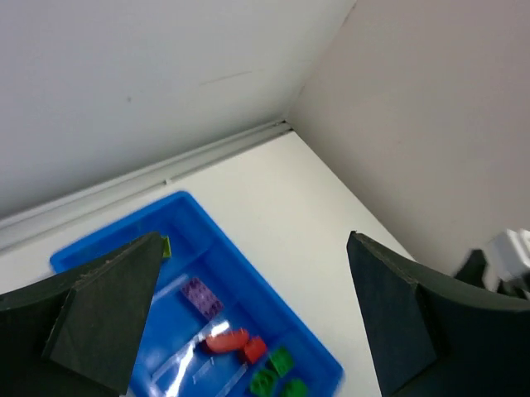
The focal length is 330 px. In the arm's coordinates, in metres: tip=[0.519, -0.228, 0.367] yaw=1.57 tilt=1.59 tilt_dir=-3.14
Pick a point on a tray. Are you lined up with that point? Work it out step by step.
Tray: at (244, 268)
Going straight down, the gripper lands at: (144, 387)
Error right in the picture ≈ 0.094 m
Error up in the picture ≈ 0.143 m
Picture right, in the arm's axes = (cos(yaw), sin(yaw)) = (cos(1.57), sin(1.57)) = (0.001, 1.000)
Picture up, in the arm's axes = (-sin(yaw), cos(yaw)) = (-1.000, 0.001)
Move = error right × picture right + error up × picture up = 0.094 × (0.001, 1.000) + 0.143 × (-1.000, 0.001) = (-0.143, 0.094) m
New position = tip + move = (0.519, -0.228) + (-0.143, 0.094) = (0.376, -0.134) m
Length of the move = √((-0.143)² + 0.094²) = 0.171 m
Lined up (within 0.02 m)? 0.171 ≥ 0.02, so no
